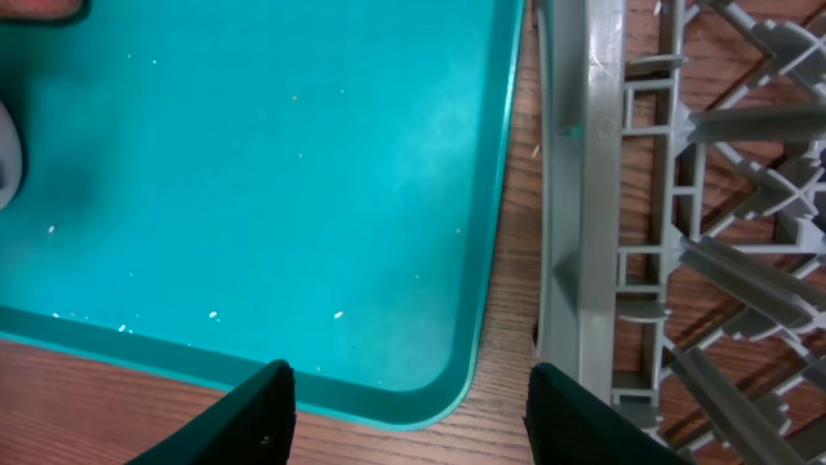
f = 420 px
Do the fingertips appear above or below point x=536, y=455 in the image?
Above.
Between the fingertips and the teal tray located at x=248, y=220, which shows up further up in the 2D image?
The teal tray located at x=248, y=220.
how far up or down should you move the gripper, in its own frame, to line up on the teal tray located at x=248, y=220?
2.5 centimetres down.
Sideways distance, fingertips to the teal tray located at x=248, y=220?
9.5 centimetres to the left.
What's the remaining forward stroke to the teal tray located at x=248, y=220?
~15.3 centimetres.
